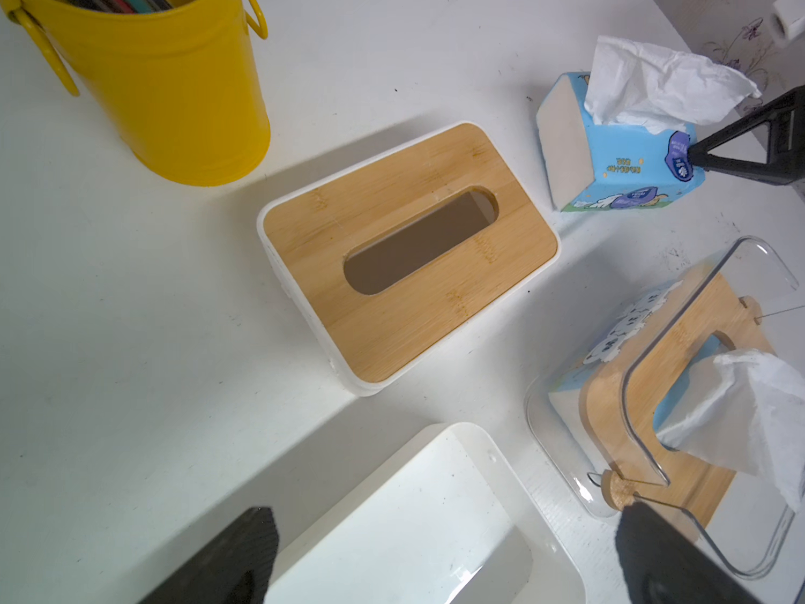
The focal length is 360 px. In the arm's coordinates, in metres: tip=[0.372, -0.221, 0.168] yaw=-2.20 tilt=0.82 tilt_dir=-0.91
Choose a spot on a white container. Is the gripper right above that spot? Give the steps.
White container: pixel (435, 557)
Where the gripper would land: (381, 473)
Gap right in the image ≈ 0.039 m
Gap up in the image ≈ -0.050 m
Image right, in the arm's axes = (cos(yaw), sin(yaw)) = (cos(-2.20), sin(-2.20)) = (-0.589, -0.808)
Image up, in the arm's axes = (-sin(yaw), cos(yaw)) = (0.808, -0.589)
Move = gap right * image right + gap up * image up = 0.039 * (-0.589, -0.808) + (-0.050) * (0.808, -0.589) = (-0.063, -0.002) m
New position = tip + move = (0.372, -0.221) + (-0.063, -0.002) = (0.309, -0.223) m
Distance to move = sqrt((-0.063)^2 + (-0.002)^2) = 0.063 m
Lined up (within 0.02 m)? 0.063 >= 0.02, so no
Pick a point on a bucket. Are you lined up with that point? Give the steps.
Bucket: pixel (164, 68)
Where the gripper would land: (381, 473)
Gap right in the image ≈ -0.126 m
Gap up in the image ≈ 0.182 m
Image right, in the arm's axes = (cos(yaw), sin(yaw)) = (cos(-2.20), sin(-2.20)) = (-0.589, -0.808)
Image up, in the arm's axes = (-sin(yaw), cos(yaw)) = (0.808, -0.589)
Move = gap right * image right + gap up * image up = -0.126 * (-0.589, -0.808) + 0.182 * (0.808, -0.589) = (0.221, -0.005) m
New position = tip + move = (0.372, -0.221) + (0.221, -0.005) = (0.593, -0.226) m
Distance to move = sqrt(0.221^2 + (-0.005)^2) = 0.221 m
Lined up (within 0.02 m)? 0.221 >= 0.02, so no
